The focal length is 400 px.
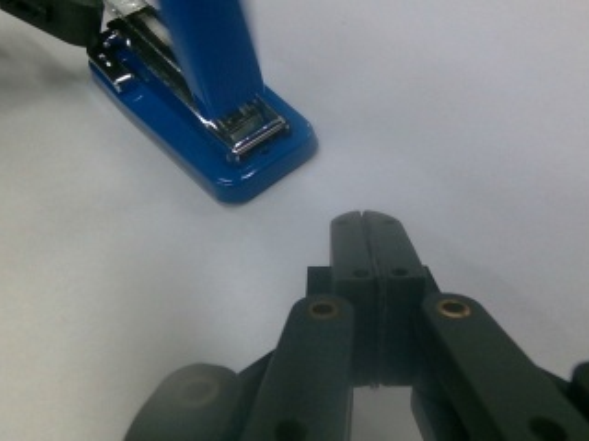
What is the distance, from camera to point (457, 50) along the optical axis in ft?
0.644

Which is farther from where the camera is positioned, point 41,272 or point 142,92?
point 142,92

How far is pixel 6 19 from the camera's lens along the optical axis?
0.863ft

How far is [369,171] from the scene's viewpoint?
16.0 centimetres

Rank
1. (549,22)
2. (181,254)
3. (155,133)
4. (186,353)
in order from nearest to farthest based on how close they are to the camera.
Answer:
(186,353), (181,254), (155,133), (549,22)

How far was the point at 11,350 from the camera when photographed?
0.448 feet

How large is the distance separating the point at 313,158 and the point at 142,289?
8.2cm

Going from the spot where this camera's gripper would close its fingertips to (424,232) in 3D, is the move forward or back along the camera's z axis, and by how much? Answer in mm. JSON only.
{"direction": "forward", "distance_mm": 30}

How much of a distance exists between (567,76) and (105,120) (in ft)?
0.719

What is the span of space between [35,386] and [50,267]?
1.69 inches

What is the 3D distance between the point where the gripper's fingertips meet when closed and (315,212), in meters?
0.043

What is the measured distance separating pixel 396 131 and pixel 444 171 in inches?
1.14

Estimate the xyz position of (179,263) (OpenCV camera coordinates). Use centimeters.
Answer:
(-4.1, 1.5, 14.7)

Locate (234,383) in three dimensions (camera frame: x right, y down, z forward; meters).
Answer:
(-0.008, 0.022, 0.055)

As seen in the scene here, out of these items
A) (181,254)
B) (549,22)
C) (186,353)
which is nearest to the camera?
(186,353)

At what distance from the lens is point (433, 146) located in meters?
0.163

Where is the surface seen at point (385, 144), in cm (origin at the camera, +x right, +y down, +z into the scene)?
(3.9, -3.2, 16.7)

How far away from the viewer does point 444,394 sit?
6.2 cm

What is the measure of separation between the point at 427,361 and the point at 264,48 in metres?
0.192

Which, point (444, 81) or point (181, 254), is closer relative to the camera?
point (181, 254)

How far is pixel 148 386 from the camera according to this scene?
0.405ft

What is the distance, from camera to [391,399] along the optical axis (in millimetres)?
112

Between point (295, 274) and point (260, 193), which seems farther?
point (260, 193)

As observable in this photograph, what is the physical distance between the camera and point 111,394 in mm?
124

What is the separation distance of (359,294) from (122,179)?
0.133 metres

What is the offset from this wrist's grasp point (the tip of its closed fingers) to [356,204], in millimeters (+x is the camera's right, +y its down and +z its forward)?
(6, -12, 40)

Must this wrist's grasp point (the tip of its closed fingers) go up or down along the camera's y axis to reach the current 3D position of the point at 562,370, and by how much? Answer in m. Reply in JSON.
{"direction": "down", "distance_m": 0.037}
